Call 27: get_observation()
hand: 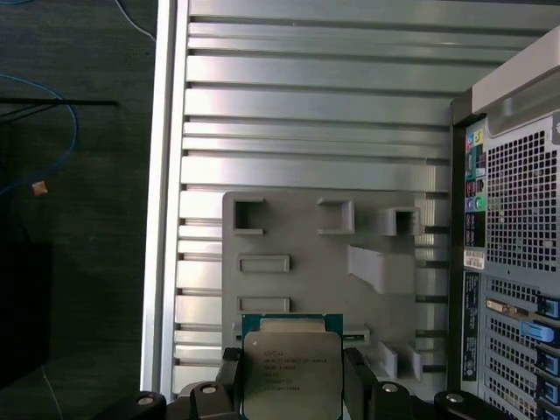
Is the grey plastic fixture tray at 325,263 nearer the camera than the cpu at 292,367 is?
No.
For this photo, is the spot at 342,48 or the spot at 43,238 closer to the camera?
The spot at 342,48.
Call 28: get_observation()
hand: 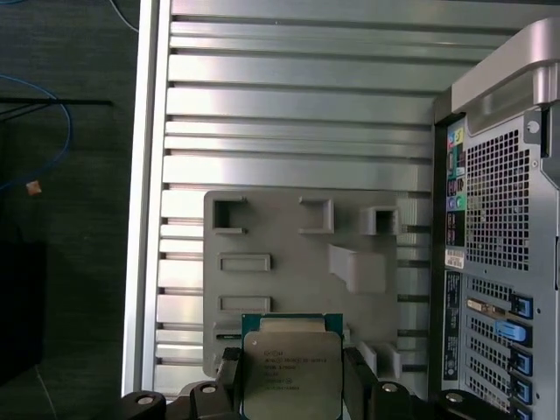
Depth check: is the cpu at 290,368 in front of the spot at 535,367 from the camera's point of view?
Yes.
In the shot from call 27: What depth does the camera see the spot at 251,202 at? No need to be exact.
390 mm.
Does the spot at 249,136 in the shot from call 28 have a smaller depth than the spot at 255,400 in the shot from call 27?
No.
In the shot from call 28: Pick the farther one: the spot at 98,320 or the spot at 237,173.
The spot at 98,320.
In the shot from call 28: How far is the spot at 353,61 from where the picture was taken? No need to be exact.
403 mm.
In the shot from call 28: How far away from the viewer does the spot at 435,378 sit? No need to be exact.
376 mm.
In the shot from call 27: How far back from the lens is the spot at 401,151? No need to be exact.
401 mm.
